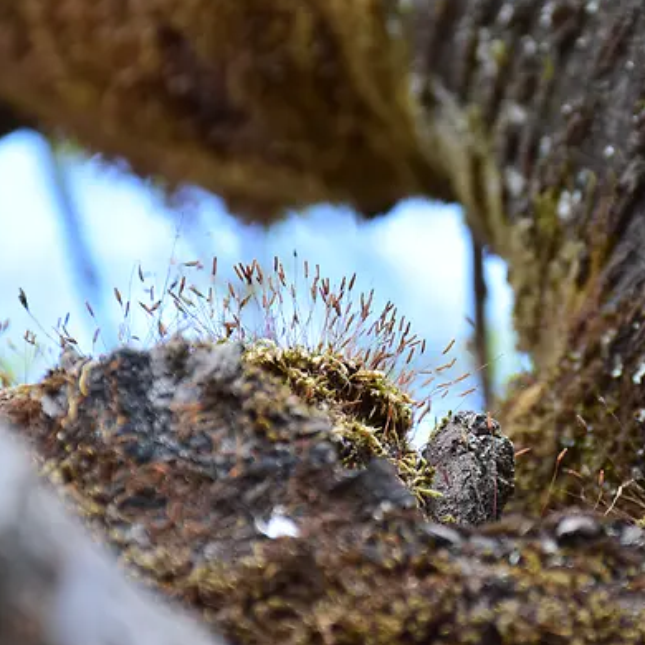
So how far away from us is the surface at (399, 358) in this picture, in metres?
Around 0.330 metres.
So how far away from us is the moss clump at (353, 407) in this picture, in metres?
Around 0.300 metres.
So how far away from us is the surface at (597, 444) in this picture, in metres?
Around 0.329 metres.
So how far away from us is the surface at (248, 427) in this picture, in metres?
Around 0.253 metres.
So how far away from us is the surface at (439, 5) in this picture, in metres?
Around 0.394 metres.
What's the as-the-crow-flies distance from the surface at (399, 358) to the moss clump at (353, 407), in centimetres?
approx 3.2 centimetres
